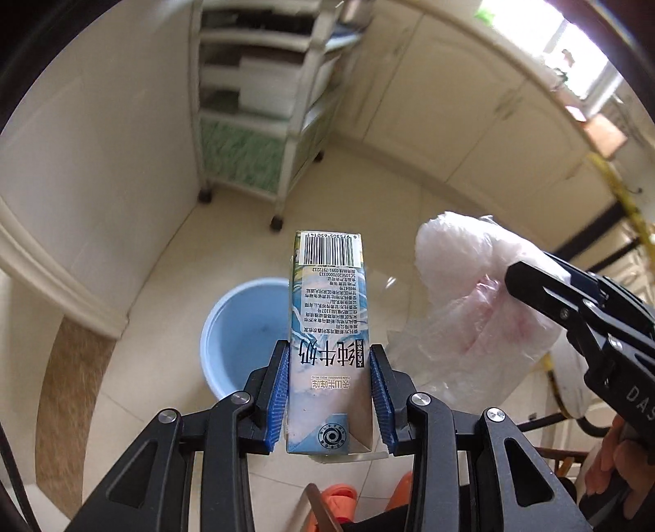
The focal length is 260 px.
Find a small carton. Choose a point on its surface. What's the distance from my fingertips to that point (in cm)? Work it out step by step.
Where the fingertips would meet: at (331, 356), depth ≈ 13.1 cm
Small carton: at (330, 412), depth ≈ 10.6 cm
Forward = object depth - fingertip depth = 10.6 - 13.1 = -2.5 cm
Right of the fingertips ≈ 0.0 cm
Down from the fingertips ≈ 1.9 cm
Total distance = sqrt(forward^2 + right^2 + down^2) = sqrt((-2.5)^2 + 0.0^2 + 1.9^2) = 3.1 cm
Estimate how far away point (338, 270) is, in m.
0.13
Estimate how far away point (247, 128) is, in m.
0.62
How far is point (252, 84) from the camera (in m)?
0.49
